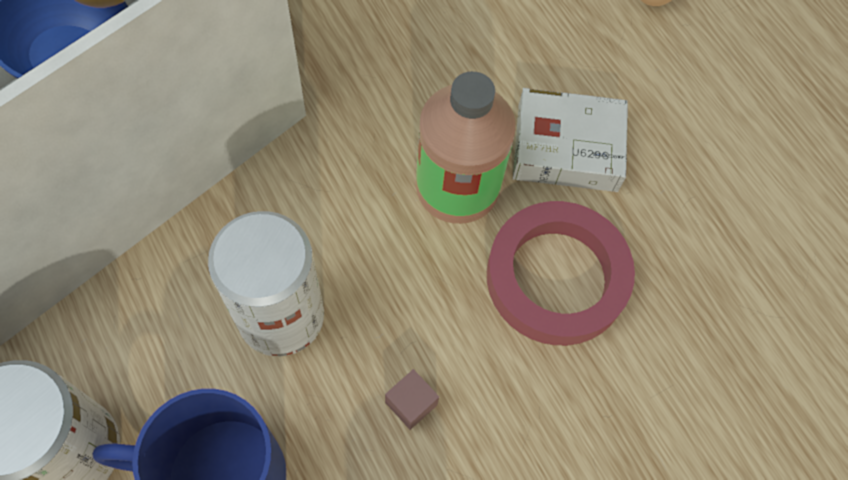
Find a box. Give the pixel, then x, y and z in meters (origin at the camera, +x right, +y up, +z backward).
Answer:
[571,140], at (0.120, 0.081, -0.701)

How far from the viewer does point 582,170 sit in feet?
2.266

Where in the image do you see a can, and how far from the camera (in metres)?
[268, 282], 0.542 metres

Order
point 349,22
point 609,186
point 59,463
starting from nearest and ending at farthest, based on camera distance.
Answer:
1. point 59,463
2. point 609,186
3. point 349,22

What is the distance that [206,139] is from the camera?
0.648 m

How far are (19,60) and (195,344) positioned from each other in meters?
0.241

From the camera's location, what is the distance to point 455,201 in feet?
2.171

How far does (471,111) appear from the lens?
1.903 ft

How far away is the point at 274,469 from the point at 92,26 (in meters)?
0.358

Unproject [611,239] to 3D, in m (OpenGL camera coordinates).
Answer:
(0.146, 0.000, -0.672)

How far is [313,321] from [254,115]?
6.80 inches

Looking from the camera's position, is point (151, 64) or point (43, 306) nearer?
point (151, 64)

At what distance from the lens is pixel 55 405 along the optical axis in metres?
0.518

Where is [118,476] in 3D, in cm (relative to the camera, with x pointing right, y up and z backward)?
(-21.6, -16.7, -60.9)

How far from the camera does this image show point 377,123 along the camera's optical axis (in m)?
0.733

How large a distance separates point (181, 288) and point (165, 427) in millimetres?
136

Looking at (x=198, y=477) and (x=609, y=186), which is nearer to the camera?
(x=198, y=477)

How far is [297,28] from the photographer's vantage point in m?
0.769

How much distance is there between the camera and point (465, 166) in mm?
610
